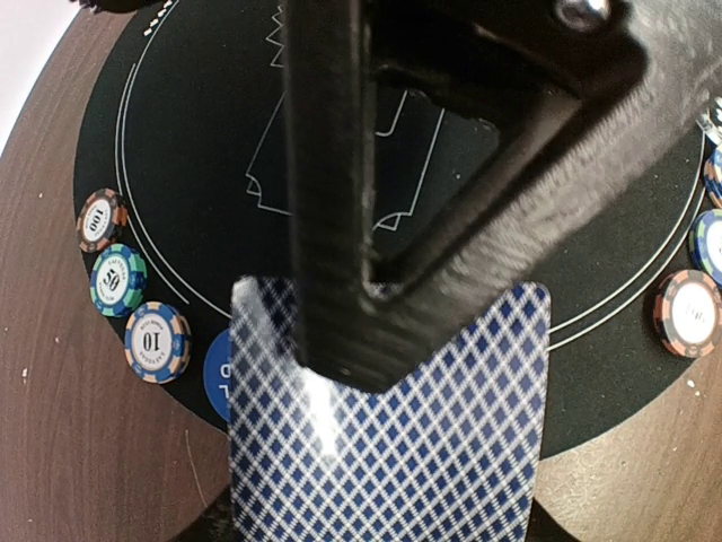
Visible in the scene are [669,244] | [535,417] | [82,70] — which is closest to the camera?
[535,417]

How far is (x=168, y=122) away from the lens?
199 millimetres

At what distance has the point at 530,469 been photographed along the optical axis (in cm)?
5.7

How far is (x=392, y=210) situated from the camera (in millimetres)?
166

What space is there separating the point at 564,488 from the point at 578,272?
0.314 feet

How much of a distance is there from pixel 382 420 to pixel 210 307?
13.6cm

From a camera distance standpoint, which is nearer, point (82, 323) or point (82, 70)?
point (82, 323)

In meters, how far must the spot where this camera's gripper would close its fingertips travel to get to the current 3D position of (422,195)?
0.118

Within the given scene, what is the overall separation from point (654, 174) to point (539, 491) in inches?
6.30

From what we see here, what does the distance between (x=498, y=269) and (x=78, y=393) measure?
25.2 cm

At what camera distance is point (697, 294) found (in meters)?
0.127

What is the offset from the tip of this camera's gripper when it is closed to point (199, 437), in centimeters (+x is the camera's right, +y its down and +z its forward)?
(-8.7, 2.4, 7.3)

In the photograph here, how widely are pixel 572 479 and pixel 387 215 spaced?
14.5cm

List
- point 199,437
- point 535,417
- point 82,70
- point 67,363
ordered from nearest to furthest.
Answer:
point 535,417, point 199,437, point 67,363, point 82,70

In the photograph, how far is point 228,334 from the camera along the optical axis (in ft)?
0.541

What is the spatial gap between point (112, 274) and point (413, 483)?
0.192m

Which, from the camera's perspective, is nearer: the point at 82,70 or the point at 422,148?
the point at 422,148

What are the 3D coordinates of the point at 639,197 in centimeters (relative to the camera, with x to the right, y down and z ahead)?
(12.8, -4.1, 14.7)

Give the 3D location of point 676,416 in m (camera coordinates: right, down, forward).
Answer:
(0.143, 0.062, 0.131)

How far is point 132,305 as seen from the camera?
0.174 m

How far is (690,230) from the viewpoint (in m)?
0.139

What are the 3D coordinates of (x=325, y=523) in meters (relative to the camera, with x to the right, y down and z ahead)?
(-0.008, 0.045, 0.061)

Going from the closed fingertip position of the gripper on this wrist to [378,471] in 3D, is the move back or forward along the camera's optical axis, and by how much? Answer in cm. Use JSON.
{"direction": "back", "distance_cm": 3.1}

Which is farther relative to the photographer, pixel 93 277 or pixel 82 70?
pixel 82 70

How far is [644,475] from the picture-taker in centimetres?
12.9

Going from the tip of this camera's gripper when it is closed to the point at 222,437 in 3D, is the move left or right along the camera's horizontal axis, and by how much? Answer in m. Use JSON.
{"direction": "left", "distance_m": 0.073}

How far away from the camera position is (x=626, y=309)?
0.141 m
